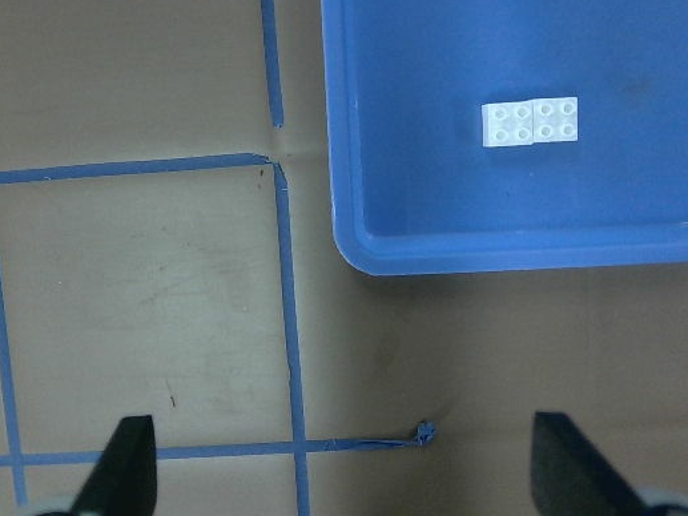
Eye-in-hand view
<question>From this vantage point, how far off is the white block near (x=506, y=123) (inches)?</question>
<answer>18 in</answer>
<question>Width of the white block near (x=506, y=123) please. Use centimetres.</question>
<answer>4 cm</answer>
